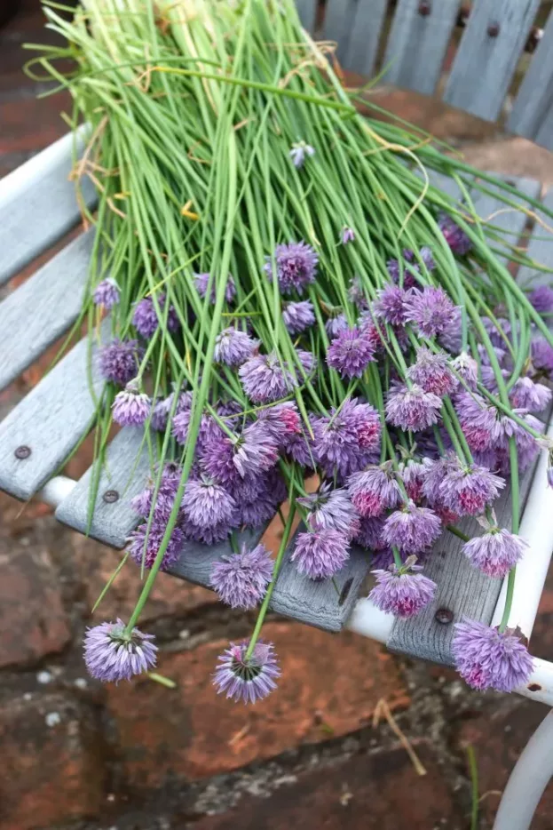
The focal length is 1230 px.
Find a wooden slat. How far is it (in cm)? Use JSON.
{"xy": [454, 591], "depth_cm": 60.5}
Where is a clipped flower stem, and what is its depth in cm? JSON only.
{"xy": [273, 579], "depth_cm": 57.0}
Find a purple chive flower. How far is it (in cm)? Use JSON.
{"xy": [490, 657], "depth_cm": 52.8}
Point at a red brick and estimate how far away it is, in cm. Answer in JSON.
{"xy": [262, 727], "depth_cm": 86.2}
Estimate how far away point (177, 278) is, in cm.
65.3
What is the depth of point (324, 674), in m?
0.886
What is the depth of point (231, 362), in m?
0.602
